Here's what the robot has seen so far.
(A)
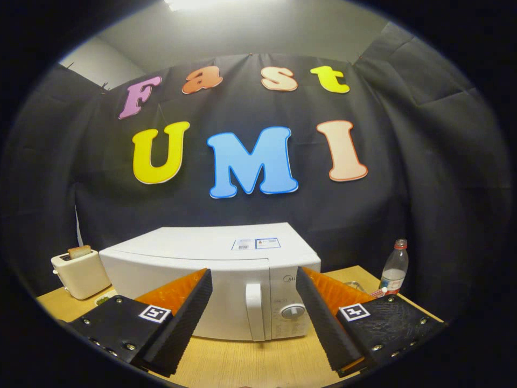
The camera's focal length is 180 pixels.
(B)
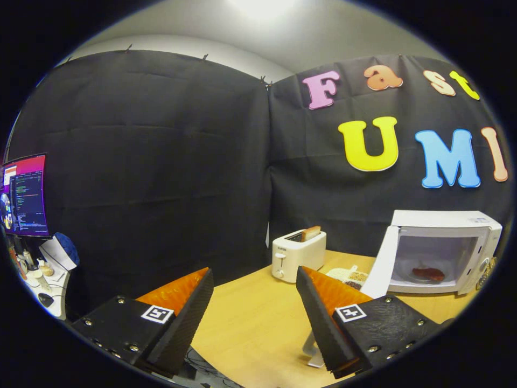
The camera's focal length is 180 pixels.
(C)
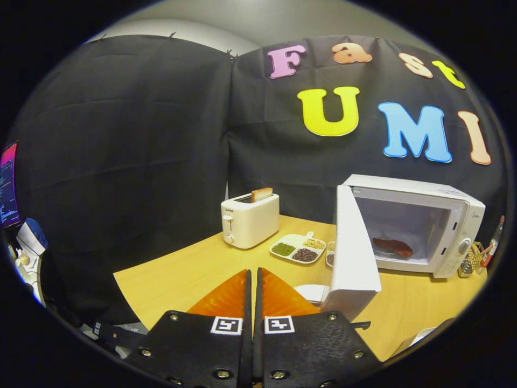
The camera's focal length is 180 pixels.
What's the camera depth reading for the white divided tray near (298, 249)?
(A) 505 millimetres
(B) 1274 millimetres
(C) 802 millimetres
A
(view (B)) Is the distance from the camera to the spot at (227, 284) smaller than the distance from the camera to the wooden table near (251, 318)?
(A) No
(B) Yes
A
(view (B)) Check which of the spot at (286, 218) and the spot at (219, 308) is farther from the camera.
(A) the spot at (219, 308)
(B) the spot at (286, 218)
B
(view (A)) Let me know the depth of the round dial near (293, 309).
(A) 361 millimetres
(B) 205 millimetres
B
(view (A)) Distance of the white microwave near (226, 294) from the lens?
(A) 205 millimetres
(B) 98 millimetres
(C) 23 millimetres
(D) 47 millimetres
A
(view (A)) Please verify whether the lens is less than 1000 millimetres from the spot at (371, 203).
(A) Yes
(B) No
A
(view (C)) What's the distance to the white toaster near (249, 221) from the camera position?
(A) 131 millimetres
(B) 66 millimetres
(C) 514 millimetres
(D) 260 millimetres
C
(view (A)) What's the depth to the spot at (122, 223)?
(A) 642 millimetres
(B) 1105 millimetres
A
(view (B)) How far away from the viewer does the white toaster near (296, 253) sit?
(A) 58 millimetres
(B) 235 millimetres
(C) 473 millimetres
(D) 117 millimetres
C
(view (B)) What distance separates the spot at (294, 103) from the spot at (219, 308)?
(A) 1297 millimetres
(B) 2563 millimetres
A
